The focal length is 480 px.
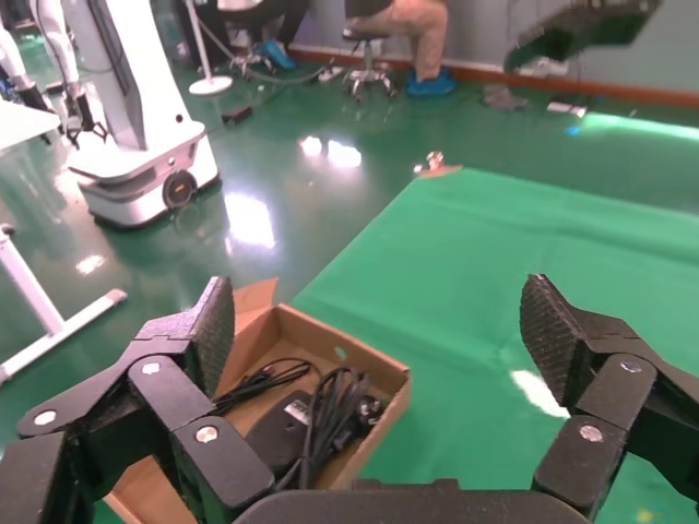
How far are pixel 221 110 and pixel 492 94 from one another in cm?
184.8

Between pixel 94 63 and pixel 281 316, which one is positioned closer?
pixel 281 316

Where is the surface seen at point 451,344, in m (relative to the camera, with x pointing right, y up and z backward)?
(0.114, -0.092, -0.530)

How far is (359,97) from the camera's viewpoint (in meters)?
3.29

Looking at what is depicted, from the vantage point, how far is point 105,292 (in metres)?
1.87

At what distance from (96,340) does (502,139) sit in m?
2.17

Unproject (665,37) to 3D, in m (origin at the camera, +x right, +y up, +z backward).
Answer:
(1.687, 1.199, -2.526)

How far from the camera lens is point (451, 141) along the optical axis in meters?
2.63

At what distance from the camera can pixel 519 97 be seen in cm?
295.0

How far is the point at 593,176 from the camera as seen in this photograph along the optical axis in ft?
7.24

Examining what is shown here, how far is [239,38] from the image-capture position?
4092 millimetres

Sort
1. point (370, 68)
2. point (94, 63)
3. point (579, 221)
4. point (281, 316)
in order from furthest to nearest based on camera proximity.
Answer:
1. point (370, 68)
2. point (94, 63)
3. point (579, 221)
4. point (281, 316)

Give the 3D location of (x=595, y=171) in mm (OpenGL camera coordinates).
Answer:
(1157, 423, -2226)

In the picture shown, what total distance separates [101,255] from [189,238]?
38.1 cm

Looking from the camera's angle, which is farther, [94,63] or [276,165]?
[276,165]

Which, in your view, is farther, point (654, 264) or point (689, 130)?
point (689, 130)

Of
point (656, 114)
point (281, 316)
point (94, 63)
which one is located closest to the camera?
point (281, 316)

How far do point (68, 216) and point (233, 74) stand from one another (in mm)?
2118

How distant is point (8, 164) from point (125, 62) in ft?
4.55

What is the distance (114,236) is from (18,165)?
1.18m

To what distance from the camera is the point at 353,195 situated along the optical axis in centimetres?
230.1

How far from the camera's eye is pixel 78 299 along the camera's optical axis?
1843 mm

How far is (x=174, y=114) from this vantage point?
2.25 meters
